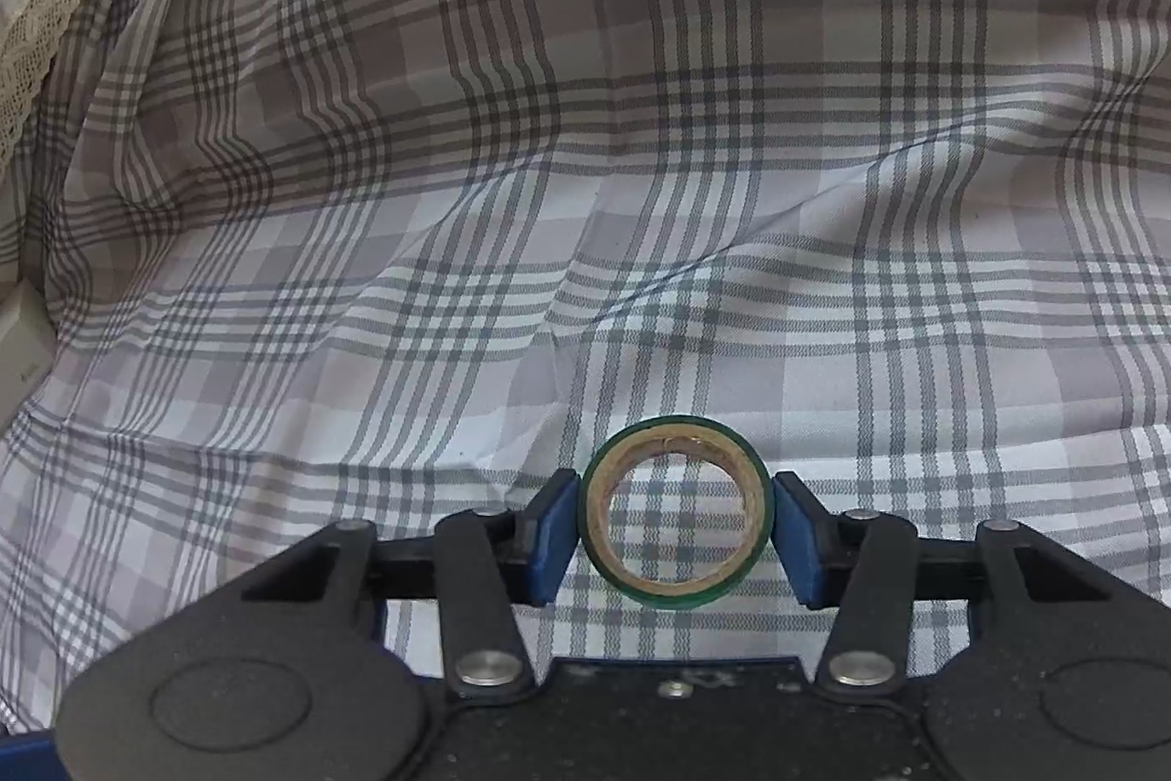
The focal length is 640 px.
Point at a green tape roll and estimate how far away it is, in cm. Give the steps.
Location: (694, 437)
Edge pixels: (676, 415), (676, 608)
Size in pixels = 608 - 415 = 193 px
Actual size ≈ 4.1 cm
Depth = focal length * actual size / size in pixels = 640 * 4.1 / 193 = 13.6 cm
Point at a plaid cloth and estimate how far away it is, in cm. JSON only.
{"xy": [907, 130], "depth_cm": 25.1}
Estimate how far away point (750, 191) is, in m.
0.265
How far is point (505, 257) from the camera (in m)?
0.268
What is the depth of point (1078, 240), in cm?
23.1
